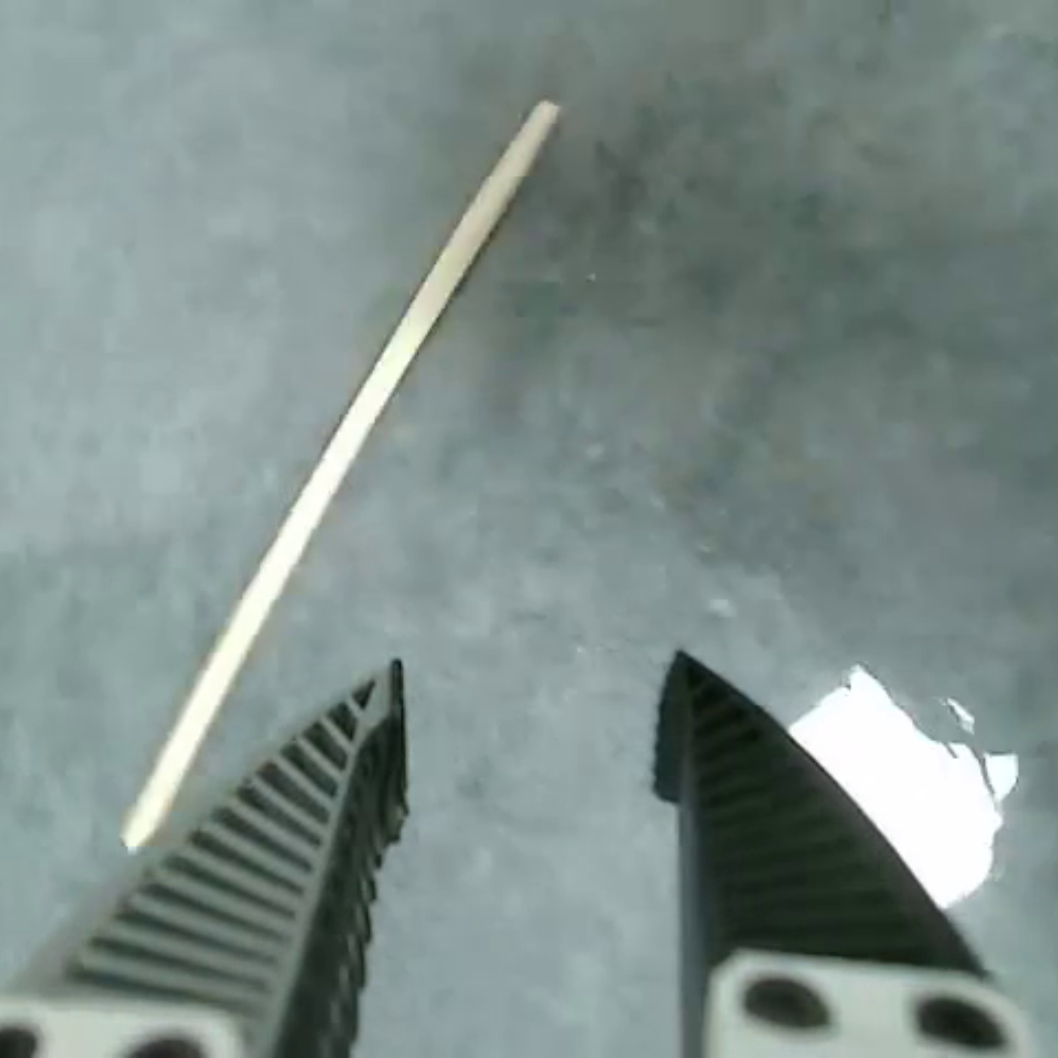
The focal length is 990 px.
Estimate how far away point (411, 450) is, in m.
0.214
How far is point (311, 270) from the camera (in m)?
0.215
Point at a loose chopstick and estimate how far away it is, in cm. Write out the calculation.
Position in the image: (347, 452)
Edges: (125, 845), (544, 102)
Size in pixels = √((544 - 125)² + (845 - 102)²) = 853 px
Physical size ≈ 20.4 cm
Depth = focal length × physical size / size in pixels = 990 × 20.4 / 853 = 23.7 cm
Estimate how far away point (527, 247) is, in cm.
20.0
